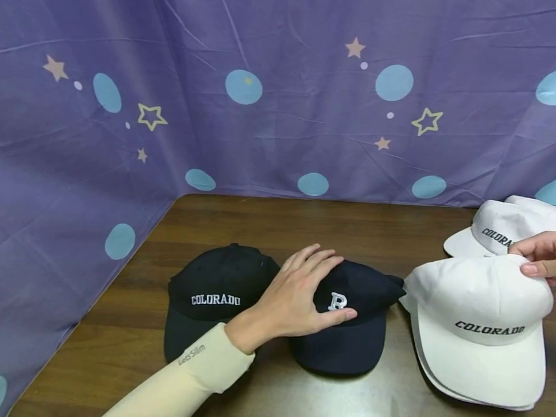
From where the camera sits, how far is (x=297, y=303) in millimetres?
369

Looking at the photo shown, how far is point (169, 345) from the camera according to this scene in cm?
46.4

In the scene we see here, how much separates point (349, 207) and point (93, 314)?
61.6 centimetres

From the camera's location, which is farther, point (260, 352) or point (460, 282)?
point (260, 352)

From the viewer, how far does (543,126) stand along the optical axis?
1.649ft

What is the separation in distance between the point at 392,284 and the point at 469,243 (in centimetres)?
29.0

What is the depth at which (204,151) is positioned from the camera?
0.729m

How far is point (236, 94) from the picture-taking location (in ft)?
1.875

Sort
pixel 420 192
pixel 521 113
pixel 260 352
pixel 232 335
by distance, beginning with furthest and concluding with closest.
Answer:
1. pixel 420 192
2. pixel 521 113
3. pixel 260 352
4. pixel 232 335

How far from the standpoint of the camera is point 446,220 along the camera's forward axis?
26.94 inches

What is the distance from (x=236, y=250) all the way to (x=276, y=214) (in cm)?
26.9

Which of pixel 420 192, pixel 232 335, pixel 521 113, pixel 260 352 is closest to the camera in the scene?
pixel 232 335

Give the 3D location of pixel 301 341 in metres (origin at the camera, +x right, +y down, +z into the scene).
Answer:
(0.039, 0.241, 0.450)

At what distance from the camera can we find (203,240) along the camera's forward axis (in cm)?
68.3

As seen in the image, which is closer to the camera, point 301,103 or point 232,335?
point 232,335

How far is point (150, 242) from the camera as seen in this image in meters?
0.691

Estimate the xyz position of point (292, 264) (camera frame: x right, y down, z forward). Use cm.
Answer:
(2.3, 9.7, 43.0)

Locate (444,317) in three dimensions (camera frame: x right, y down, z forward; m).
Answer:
(0.252, 0.184, 0.390)

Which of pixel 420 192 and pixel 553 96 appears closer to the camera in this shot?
pixel 553 96

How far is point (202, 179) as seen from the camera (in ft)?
2.595

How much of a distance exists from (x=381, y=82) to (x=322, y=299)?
47.3 cm

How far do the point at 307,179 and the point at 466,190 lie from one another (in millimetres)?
427

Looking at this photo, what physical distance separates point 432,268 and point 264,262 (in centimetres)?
27.8
